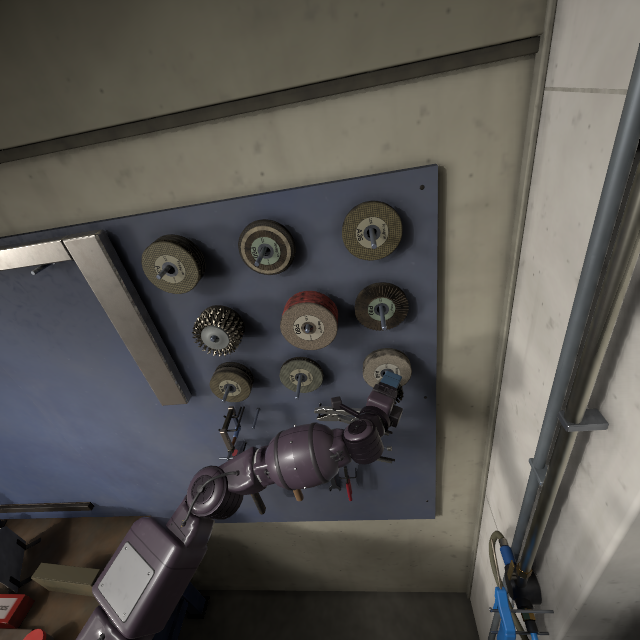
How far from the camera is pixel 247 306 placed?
2.896 ft

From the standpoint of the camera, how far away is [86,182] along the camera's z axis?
2.481ft

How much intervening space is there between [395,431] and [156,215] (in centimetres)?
89.5

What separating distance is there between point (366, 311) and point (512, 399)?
43.8cm

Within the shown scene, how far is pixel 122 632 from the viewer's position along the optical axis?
2.107ft

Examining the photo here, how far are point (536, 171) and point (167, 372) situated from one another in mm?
975

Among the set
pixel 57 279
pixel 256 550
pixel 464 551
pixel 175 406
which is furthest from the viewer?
pixel 256 550

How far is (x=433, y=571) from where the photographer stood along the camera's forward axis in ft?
5.526

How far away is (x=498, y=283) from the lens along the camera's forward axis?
0.823 meters

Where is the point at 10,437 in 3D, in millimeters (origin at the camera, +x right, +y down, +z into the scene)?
(-1112, 422, 1268)

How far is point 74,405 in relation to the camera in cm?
114.4

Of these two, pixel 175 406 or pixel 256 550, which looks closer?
pixel 175 406

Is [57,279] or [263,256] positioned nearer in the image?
[263,256]

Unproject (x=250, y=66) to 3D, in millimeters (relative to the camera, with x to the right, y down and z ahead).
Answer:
(-119, -434, 604)

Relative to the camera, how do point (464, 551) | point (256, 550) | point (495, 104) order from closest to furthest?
point (495, 104) → point (464, 551) → point (256, 550)

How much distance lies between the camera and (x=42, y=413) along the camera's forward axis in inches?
46.39

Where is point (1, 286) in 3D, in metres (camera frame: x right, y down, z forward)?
(-0.811, -0.085, 0.899)

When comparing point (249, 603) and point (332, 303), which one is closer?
point (332, 303)

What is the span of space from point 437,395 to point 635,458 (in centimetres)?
57.6

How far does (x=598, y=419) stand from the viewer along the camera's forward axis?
20.49 inches

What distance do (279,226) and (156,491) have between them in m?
1.245

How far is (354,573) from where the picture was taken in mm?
1756

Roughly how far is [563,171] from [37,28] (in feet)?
2.952
